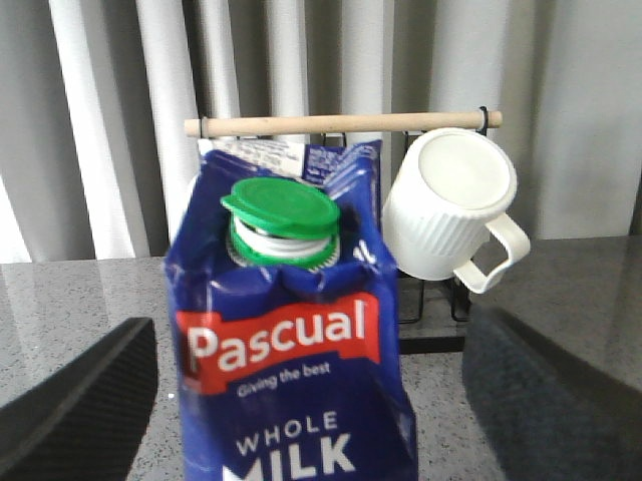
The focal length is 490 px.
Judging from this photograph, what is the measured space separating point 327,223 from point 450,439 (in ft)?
0.77

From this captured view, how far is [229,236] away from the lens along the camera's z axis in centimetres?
13.5

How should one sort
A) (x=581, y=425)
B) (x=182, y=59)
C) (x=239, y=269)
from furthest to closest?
(x=182, y=59)
(x=239, y=269)
(x=581, y=425)

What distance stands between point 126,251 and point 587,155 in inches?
21.22

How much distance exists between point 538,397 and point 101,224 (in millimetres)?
547

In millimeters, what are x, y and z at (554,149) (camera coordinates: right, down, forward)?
(273, -80, 581)

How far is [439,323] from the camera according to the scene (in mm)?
421

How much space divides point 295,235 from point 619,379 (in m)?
0.35

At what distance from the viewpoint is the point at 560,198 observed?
59.9 cm

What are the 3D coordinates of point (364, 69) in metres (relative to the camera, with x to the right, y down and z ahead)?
(0.045, -0.153, 0.507)

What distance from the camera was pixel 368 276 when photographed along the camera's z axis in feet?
0.40

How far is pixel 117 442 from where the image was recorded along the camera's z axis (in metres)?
0.09

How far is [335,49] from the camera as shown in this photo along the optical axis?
523 millimetres

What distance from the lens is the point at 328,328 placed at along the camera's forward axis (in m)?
0.13

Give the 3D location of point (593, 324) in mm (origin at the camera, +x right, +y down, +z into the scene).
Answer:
(236, 92, 431)

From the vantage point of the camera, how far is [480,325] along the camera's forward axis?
0.10 meters

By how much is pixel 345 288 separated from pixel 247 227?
1.17 inches

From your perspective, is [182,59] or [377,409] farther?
[182,59]

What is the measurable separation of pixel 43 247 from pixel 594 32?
0.64 meters

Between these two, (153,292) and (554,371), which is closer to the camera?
(554,371)

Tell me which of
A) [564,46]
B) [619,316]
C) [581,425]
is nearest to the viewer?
[581,425]

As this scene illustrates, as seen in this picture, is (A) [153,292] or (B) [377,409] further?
(A) [153,292]

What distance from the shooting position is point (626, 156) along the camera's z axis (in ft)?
1.85
